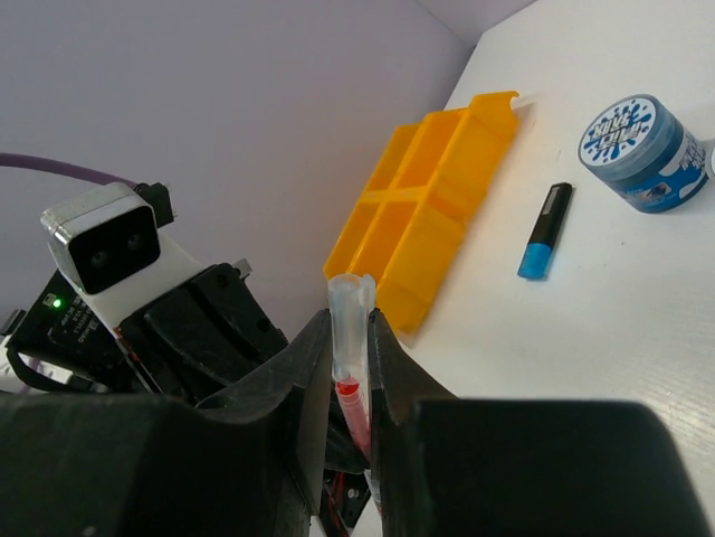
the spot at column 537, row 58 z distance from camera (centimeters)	62.2
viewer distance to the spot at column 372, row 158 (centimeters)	85.3
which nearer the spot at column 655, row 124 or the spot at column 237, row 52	spot at column 655, row 124
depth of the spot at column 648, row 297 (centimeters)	32.1
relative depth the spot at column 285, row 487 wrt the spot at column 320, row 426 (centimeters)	-4.1
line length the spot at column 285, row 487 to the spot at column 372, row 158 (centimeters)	82.4
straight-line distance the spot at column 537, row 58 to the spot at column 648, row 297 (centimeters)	44.0
